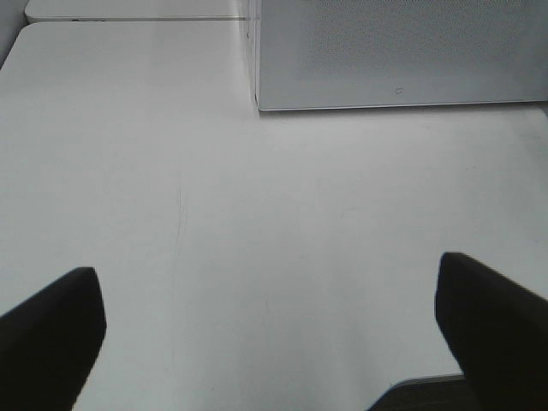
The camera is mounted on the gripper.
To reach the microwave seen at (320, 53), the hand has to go right.
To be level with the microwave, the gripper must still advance 0.389 m.
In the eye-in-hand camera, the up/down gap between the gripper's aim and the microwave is 0.044 m up.
